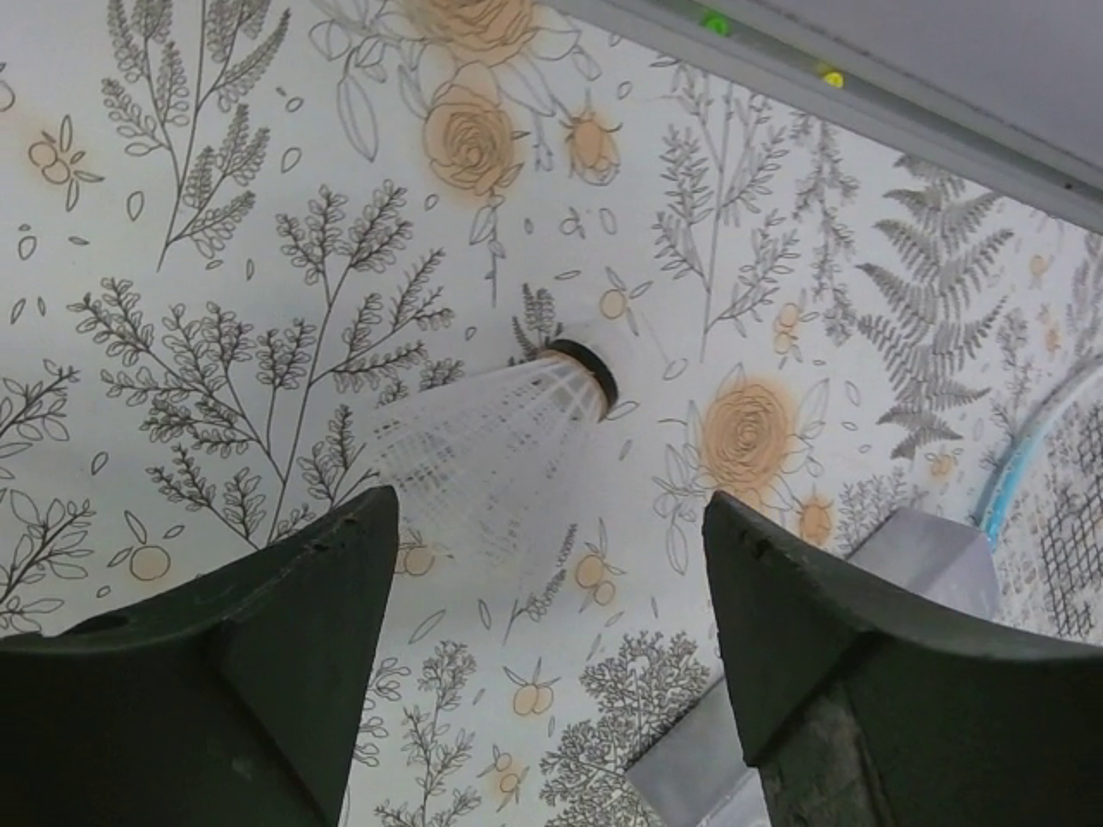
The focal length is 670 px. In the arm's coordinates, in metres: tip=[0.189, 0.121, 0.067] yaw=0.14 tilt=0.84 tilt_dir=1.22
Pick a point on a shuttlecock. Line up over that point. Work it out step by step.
Shuttlecock: pixel (479, 452)
Where the gripper would land: (458, 458)
Gap right in the image ≈ 0.006 m
Gap up in the image ≈ 0.001 m
Image right, in the arm's axes = (cos(yaw), sin(yaw)) = (cos(0.14), sin(0.14)) = (0.990, 0.140)
Image up, in the arm's axes = (-sin(yaw), cos(yaw)) = (-0.140, 0.990)
Move = gap right * image right + gap up * image up = 0.006 * (0.990, 0.140) + 0.001 * (-0.140, 0.990) = (0.006, 0.002) m
Target = tip + move = (0.189, 0.121) + (0.006, 0.002) = (0.195, 0.123) m
Length of the move = sqrt(0.006^2 + 0.002^2) = 0.006 m
Lined up already (within 0.02 m)? 0.006 < 0.02, so yes
